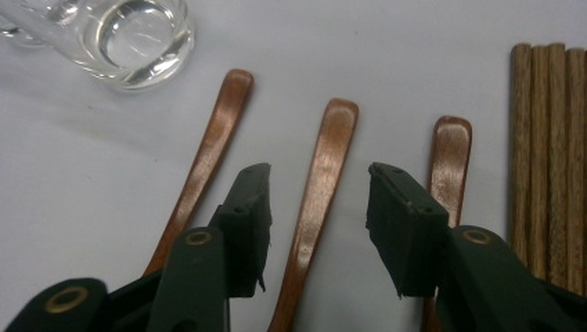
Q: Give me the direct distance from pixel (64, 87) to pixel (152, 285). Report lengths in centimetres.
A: I'd say 16.6 cm.
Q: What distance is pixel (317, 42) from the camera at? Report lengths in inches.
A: About 6.4 in from the camera.
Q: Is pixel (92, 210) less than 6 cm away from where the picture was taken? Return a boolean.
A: False
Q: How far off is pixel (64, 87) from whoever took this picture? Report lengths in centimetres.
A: Estimated at 17.3 cm.
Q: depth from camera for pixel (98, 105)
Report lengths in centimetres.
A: Somewhere near 16.7 cm.
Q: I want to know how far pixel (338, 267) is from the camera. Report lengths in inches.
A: Roughly 5.3 in from the viewpoint.
